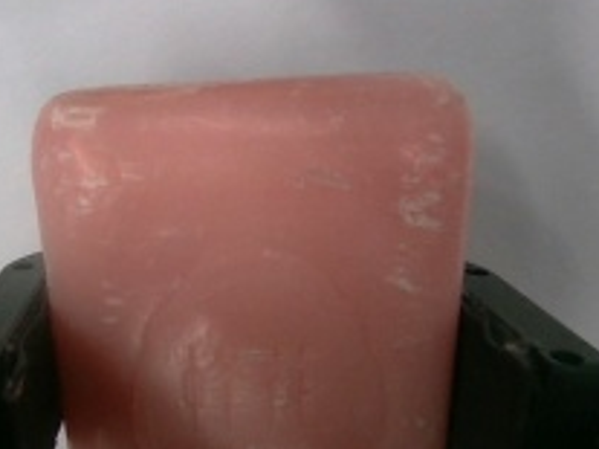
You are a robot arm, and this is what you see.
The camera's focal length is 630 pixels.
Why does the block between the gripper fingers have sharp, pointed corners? Its visible corners are actually rounded, not sharp and pointed.
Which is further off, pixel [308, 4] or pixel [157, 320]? pixel [308, 4]
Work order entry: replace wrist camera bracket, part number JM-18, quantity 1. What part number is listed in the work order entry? JM-18
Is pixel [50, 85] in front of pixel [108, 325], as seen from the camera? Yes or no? no
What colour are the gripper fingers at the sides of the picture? Black
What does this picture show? A close-up of a pink, soap-like block with a worn surface between two dark gripper fingers, against a plain pale background.
